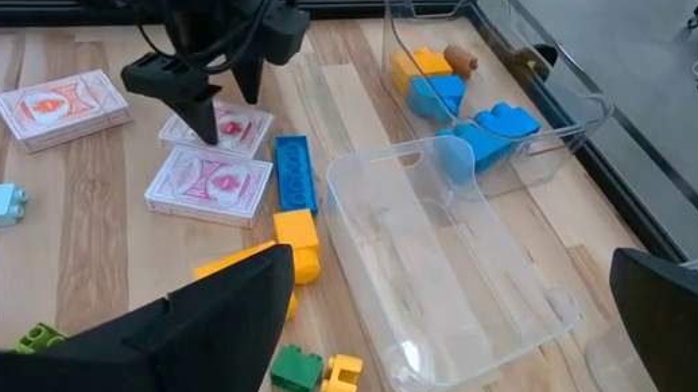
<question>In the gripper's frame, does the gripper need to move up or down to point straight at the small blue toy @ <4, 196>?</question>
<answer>Down</answer>
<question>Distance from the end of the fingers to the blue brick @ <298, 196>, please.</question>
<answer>About 326 millimeters</answer>
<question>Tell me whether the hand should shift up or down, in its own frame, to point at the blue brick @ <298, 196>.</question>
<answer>Down</answer>
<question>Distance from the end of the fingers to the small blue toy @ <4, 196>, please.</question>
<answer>About 415 millimeters</answer>
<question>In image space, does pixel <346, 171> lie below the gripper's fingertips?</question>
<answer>No</answer>
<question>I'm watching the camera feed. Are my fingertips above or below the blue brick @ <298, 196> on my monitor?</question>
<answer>Below</answer>
